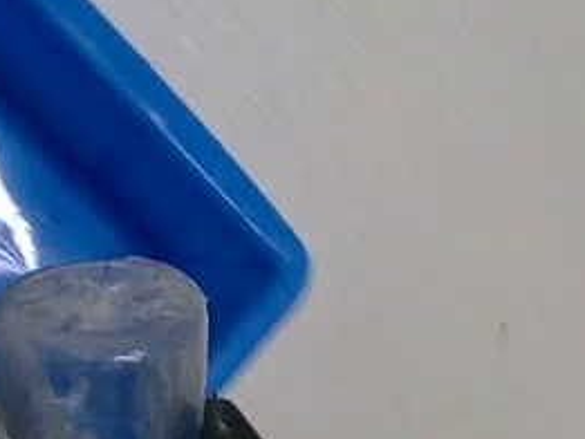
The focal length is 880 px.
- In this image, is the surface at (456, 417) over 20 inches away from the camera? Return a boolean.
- false
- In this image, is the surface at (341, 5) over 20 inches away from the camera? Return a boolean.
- false
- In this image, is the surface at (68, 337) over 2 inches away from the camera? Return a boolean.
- true
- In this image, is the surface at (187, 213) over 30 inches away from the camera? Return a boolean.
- false
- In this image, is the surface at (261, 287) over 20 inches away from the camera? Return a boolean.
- false
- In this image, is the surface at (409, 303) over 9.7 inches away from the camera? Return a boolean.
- true
